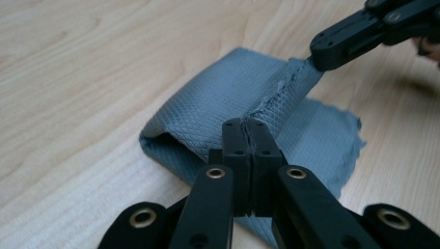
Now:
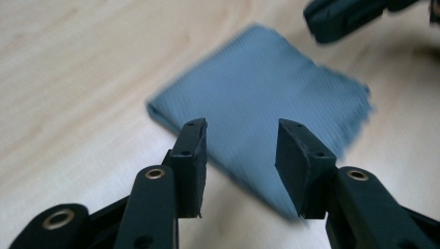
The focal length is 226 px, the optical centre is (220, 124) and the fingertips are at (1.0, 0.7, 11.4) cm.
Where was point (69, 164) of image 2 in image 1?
[53, 206]
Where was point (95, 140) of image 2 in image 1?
[84, 178]
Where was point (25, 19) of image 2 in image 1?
[8, 39]
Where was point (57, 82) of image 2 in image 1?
[43, 111]
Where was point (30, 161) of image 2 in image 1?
[7, 203]
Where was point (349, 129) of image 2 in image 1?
[342, 164]
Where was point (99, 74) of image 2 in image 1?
[89, 103]
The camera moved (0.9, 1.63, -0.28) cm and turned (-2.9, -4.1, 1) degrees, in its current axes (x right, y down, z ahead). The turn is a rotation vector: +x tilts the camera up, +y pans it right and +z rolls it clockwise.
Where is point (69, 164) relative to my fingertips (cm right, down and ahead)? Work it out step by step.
Same point in image 1: (53, 206)
Lens distortion: small
Corrected for the turn = (53, 206) rotated by (2.9, 4.1, -1) degrees = (80, 192)
Shift in y = 192 − 164 = 28 px
Pixels from centre = 192 − 124 = 68 px
Depth = (focal length × move down − pixels from centre × move ahead) ÷ shift = (226 × 1.63 − 68 × (-0.28)) ÷ 28 = (368.38 − (-19.04)) ÷ 28 = 387.42 ÷ 28 = 13.8 cm
Right of the camera = (x − centre x) × depth ÷ focal length = (69 − 220) × 13.8 ÷ 226 = -9.2 cm
Down from the camera = (y − centre y) × depth ÷ focal length = (164 − 124) × 13.8 ÷ 226 = 2.4 cm
Offset = (right, down, depth) − fingertips = (-9.2, 2.4, 13.8) − (1.0, 0.7, 11.4) = (-10.2, 1.7, 2.4) cm
Would the fingertips close on that exact spot? no
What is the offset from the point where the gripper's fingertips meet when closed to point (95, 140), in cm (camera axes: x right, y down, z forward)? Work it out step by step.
Same point in image 1: (84, 178)
Lens distortion: small
Corrected for the turn = (84, 178) rotated by (2.9, 4.1, -1) degrees = (107, 166)
Shift in y = 166 − 140 = 26 px
Pixels from centre = 166 − 124 = 42 px
Depth = (focal length × move down − pixels from centre × move ahead) ÷ shift = (226 × 1.63 − 42 × (-0.28)) ÷ 26 = (368.38 − (-11.76)) ÷ 26 = 380.14 ÷ 26 = 14.6 cm
Right of the camera = (x − centre x) × depth ÷ focal length = (95 − 220) × 14.6 ÷ 226 = -8.1 cm
Down from the camera = (y − centre y) × depth ÷ focal length = (140 − 124) × 14.6 ÷ 226 = 1.0 cm
Offset = (right, down, depth) − fingertips = (-8.1, 1.0, 14.6) − (1.0, 0.7, 11.4) = (-9.1, 0.3, 3.2) cm
Would the fingertips close on that exact spot? no
